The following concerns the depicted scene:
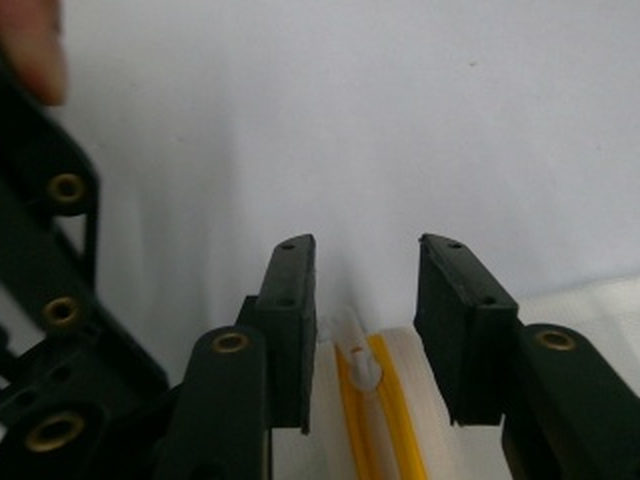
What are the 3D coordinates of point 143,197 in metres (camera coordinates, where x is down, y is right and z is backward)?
(-0.014, -0.056, -0.138)

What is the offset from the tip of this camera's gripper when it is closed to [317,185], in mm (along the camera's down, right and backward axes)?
(-24, -13, -31)

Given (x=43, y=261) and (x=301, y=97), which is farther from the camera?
(x=301, y=97)

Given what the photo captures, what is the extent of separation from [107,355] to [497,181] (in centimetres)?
12.6

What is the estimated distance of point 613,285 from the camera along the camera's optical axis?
0.430ft

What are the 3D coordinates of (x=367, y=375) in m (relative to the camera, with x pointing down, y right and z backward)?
(0.036, 0.013, -0.117)

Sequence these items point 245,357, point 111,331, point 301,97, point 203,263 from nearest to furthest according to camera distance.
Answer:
point 245,357
point 111,331
point 203,263
point 301,97

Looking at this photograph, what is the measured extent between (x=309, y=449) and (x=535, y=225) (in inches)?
3.86

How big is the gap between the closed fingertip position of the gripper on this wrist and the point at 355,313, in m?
0.02

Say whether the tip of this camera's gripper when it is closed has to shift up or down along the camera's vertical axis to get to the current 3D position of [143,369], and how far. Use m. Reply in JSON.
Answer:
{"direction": "down", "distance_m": 0.021}

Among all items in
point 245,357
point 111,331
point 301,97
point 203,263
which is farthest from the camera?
point 301,97

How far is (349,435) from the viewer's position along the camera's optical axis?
111mm

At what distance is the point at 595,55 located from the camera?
0.17 m

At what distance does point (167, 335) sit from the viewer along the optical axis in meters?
0.12

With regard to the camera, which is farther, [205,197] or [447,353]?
[205,197]

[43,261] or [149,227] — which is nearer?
[43,261]

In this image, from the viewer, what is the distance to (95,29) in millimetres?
163

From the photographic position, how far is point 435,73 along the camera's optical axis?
16.4 centimetres

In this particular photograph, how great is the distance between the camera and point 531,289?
0.430 feet

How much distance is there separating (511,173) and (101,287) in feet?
0.45

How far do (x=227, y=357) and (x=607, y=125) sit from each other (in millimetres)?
165

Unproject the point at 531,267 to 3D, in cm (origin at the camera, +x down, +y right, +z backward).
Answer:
(0.8, 6.6, -13.4)

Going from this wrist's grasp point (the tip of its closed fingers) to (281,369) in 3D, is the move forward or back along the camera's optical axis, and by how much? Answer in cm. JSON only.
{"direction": "back", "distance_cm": 4.3}

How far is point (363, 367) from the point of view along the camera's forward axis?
0.388ft

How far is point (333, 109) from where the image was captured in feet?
0.51

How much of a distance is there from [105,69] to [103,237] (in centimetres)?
6.6
